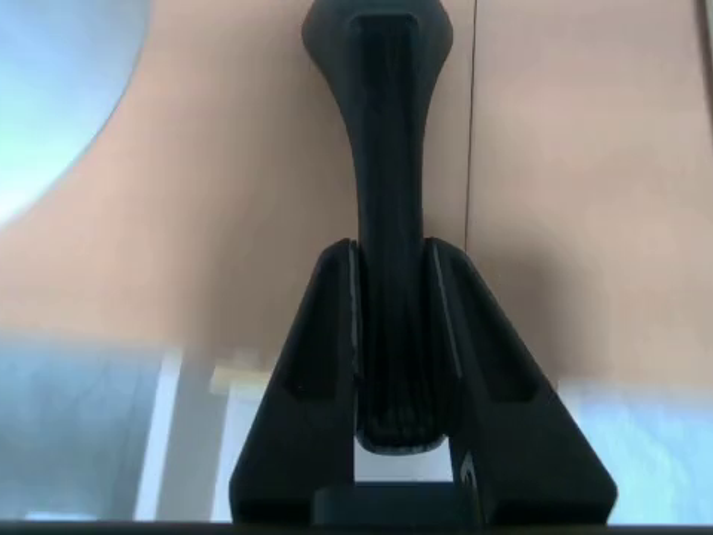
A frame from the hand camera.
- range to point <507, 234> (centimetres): 17.5
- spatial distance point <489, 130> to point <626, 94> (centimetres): 5.6
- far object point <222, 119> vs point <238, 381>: point <222, 119>
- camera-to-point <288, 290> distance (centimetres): 17.4
